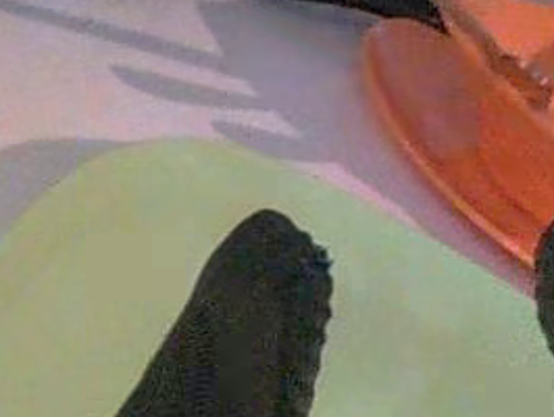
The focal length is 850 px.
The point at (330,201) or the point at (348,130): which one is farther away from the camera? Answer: The point at (348,130).
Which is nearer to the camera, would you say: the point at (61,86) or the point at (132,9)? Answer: The point at (61,86).
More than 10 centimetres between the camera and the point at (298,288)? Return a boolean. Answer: False
